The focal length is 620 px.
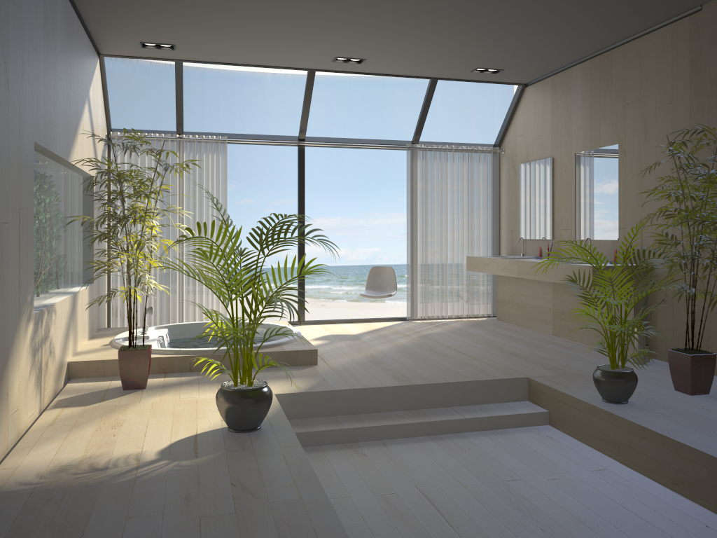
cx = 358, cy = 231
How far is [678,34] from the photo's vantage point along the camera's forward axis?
4891 mm

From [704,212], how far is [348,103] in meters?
14.4

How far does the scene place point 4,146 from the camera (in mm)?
2928

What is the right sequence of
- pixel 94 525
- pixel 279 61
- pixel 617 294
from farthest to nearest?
pixel 279 61
pixel 617 294
pixel 94 525

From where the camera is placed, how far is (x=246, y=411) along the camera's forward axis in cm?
317

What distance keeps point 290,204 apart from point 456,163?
34.0ft

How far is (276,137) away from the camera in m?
7.03

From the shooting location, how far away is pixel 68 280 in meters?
4.72

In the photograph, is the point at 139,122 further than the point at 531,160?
Yes

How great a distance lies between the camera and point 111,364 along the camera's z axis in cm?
451

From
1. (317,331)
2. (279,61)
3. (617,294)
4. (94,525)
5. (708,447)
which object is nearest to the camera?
(94,525)

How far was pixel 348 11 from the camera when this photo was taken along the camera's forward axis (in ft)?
15.7

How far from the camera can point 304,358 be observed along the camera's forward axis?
4.88m

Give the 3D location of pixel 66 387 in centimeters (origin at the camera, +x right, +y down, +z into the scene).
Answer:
(-197, 105, 419)

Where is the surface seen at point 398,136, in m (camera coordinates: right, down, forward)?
(1.13, -2.70, 17.63)

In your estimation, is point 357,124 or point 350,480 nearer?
point 350,480

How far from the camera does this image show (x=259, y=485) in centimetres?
256

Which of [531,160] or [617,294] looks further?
[531,160]

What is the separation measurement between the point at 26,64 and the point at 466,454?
3.29 m

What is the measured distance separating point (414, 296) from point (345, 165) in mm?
10615

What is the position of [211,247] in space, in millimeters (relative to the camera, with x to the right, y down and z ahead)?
(-701, 75, 2946)

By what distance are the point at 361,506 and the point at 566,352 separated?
3063mm

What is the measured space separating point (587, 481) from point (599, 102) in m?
3.76
